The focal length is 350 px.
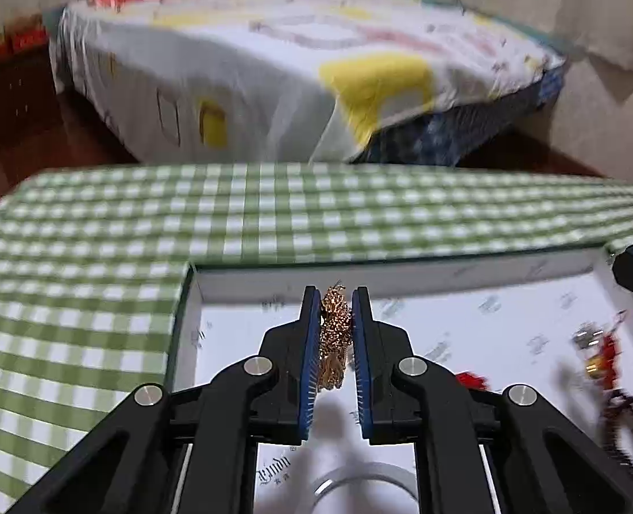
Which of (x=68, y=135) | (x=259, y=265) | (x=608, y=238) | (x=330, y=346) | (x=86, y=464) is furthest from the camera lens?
(x=68, y=135)

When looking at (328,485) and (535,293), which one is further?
(535,293)

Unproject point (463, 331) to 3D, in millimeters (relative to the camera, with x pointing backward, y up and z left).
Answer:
(-215, -51, -95)

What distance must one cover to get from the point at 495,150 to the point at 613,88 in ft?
2.19

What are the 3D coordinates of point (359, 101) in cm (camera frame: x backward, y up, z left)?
(-37.8, 17.8, -4.8)

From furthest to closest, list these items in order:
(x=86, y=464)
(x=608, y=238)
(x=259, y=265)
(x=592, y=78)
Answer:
1. (x=592, y=78)
2. (x=608, y=238)
3. (x=259, y=265)
4. (x=86, y=464)

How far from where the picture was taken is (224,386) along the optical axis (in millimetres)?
73

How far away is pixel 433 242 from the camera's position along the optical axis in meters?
0.30

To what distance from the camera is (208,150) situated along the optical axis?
0.56 m

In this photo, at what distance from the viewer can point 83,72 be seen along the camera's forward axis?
1081 millimetres

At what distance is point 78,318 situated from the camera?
203 millimetres

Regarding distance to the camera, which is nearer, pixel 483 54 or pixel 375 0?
pixel 483 54

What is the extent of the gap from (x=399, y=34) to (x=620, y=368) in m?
0.67

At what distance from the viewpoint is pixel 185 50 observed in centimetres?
49.6

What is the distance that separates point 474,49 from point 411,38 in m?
0.30

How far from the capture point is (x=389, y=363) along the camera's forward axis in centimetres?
8.4

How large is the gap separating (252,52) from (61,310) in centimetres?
37.5

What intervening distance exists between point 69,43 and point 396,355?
190.2 centimetres

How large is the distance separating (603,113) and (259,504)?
1769 mm

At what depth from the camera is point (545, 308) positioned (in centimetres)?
22.7

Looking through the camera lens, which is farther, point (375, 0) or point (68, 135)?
point (68, 135)

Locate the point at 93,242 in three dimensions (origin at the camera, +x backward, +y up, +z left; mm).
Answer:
(-274, 7, 200)

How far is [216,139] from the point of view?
53.1cm
